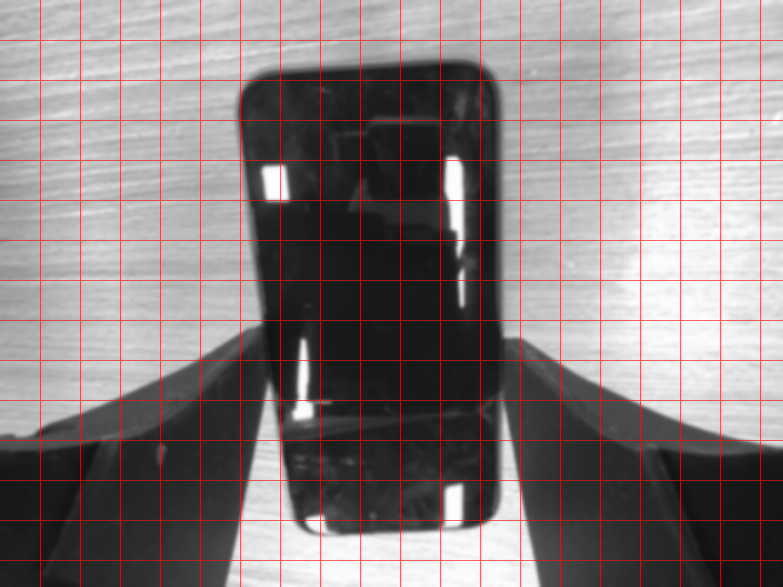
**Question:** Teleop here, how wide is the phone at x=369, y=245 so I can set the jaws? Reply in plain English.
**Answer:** Approximately 6.9 cm.

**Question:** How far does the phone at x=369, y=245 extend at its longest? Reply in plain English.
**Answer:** Around 14.2 cm, longest side.

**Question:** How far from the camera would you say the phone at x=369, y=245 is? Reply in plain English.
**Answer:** The depth is 13.2 cm.

